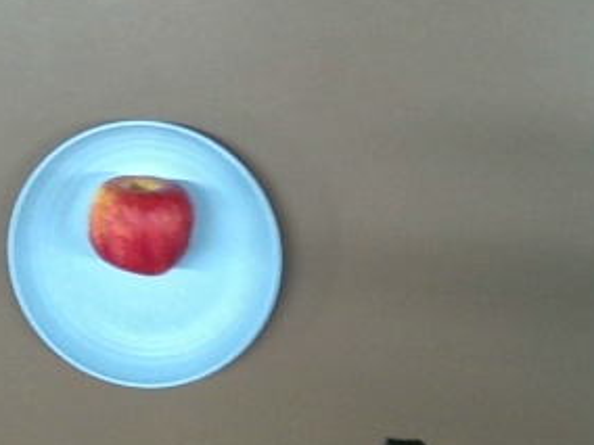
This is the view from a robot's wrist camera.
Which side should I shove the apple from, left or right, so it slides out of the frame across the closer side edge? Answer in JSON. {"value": "right"}
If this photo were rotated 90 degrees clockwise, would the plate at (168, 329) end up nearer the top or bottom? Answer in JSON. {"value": "top"}
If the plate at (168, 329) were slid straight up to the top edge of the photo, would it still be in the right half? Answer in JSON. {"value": "no"}
